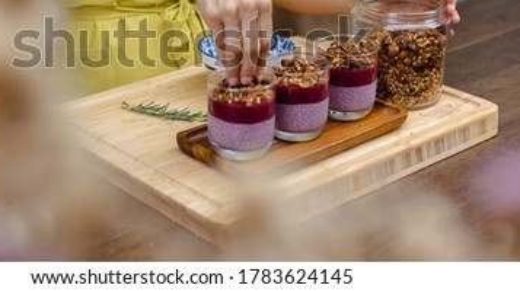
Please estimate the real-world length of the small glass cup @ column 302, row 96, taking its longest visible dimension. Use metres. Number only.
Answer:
0.09
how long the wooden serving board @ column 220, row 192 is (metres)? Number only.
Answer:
0.41
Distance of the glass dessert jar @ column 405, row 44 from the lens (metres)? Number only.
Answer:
1.40
